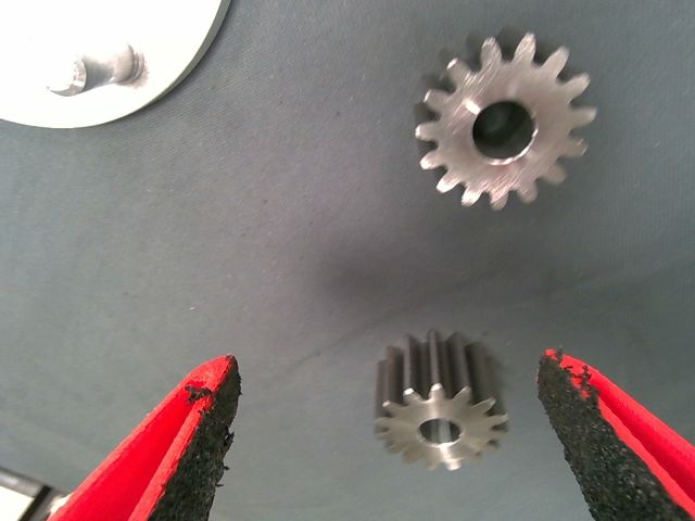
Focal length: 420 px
If the camera faces along -z, as in OpenGL, which would have the smaller z coordinate, the smaller gear @ [440, 418] or the larger gear @ [522, 92]? Format: JSON
Answer: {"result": "the smaller gear"}
If a photographer sorted just the larger gear @ [522, 92] and the smaller gear @ [440, 418] into near and far layers, would the larger gear @ [522, 92] go in the background or the foreground? Format: JSON
Answer: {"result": "the foreground"}
